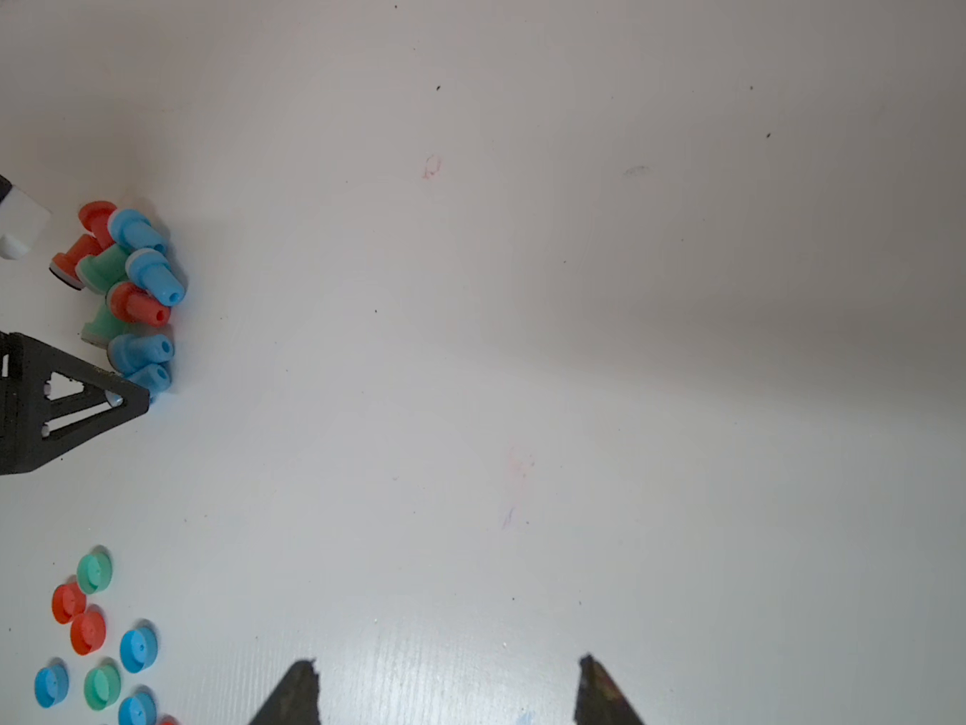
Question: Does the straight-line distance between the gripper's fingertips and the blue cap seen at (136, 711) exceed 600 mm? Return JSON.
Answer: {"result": false}

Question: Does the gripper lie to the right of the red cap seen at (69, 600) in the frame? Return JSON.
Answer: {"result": true}

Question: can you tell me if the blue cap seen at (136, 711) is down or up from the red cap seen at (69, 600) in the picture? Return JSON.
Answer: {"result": "down"}

